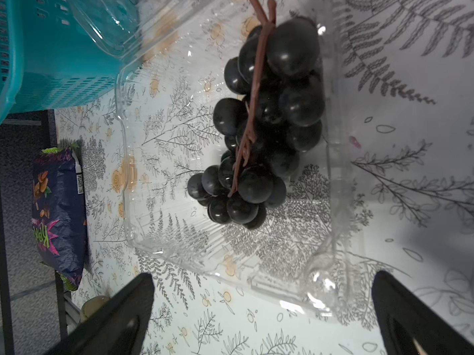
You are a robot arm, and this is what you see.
Need to align with the basket at column 47, row 68: what's my horizontal and vertical correction (millimetres)? Reply in plain English.
Needs 181 millimetres to the left and 66 millimetres up to point at the basket at column 47, row 68.
Left or right of the claw is the container at column 284, row 260? Tell me briefly.
My answer: right.
would 30 millimetres of forward travel leave the gripper short of the container at column 284, row 260
Write 1 for yes and 0 for no.
1
In the direction the fingers point, how far is the basket at column 47, row 68 ahead of the jaws (millimetres)? Tell me briefly.
136 millimetres in the pointing direction.
